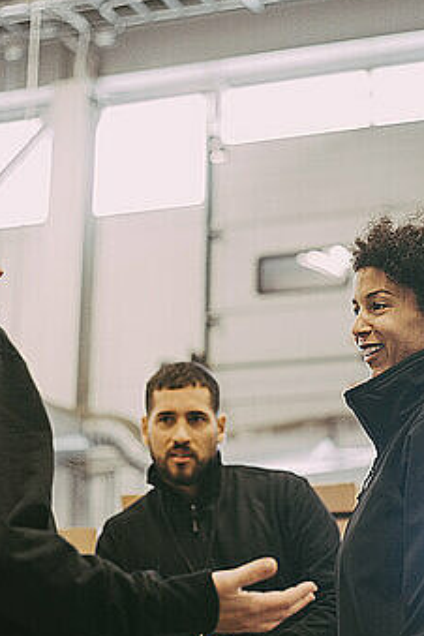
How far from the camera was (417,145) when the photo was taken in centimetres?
424

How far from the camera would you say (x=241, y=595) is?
1.62 metres

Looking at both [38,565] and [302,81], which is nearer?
[38,565]

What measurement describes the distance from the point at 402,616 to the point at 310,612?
3.71 ft

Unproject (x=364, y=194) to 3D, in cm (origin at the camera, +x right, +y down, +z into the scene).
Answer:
(47, -38, 427)

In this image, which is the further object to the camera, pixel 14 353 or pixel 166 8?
pixel 166 8

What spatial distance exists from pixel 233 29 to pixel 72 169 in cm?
71

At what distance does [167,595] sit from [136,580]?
0.14 feet

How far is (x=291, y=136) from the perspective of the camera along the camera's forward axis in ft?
14.4

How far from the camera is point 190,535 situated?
3.23m

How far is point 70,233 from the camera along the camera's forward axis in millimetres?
4550

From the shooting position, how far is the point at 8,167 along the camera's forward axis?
4.69m

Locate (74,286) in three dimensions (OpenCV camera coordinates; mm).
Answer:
(-444, -103, 4497)

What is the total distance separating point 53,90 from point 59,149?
8.3 inches

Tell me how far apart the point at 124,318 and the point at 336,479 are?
34.2 inches

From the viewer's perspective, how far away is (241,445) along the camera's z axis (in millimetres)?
4185

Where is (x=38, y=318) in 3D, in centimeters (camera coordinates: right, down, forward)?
(-56, 0, 452)

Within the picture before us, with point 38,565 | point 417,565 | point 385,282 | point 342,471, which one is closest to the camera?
point 38,565

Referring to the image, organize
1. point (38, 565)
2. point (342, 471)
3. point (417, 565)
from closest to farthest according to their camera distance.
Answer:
1. point (38, 565)
2. point (417, 565)
3. point (342, 471)

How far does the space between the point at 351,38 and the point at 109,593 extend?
10.3ft

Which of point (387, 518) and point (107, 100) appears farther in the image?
point (107, 100)

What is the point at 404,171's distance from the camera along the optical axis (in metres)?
4.24

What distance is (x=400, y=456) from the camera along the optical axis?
2003 millimetres
